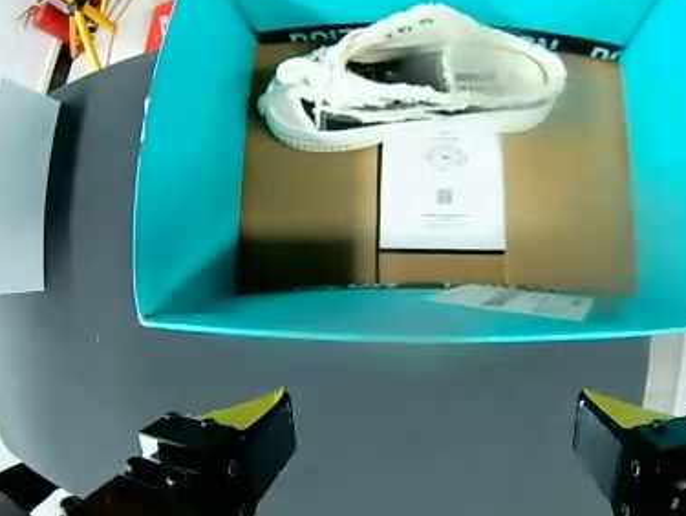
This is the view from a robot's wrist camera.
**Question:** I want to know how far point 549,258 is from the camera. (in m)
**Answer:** 0.312 m

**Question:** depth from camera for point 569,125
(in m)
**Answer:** 0.305 m

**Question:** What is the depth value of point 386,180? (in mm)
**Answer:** 349 mm

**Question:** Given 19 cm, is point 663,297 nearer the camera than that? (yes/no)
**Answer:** no

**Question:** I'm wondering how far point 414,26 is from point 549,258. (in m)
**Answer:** 0.233 m

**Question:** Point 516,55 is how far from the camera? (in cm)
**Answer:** 26.4 cm

